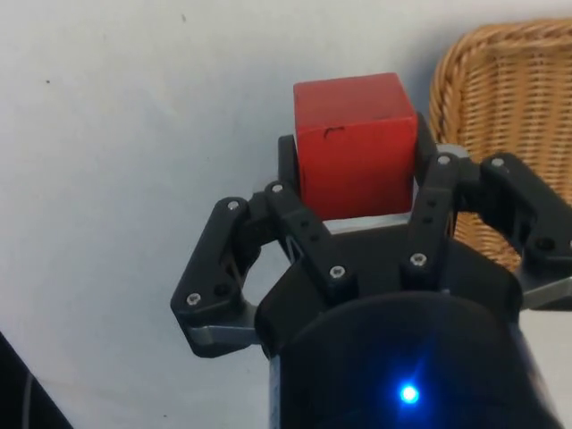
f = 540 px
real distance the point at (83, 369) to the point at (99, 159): 272mm
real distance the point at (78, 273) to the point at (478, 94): 379mm
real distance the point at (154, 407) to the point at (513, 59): 515mm
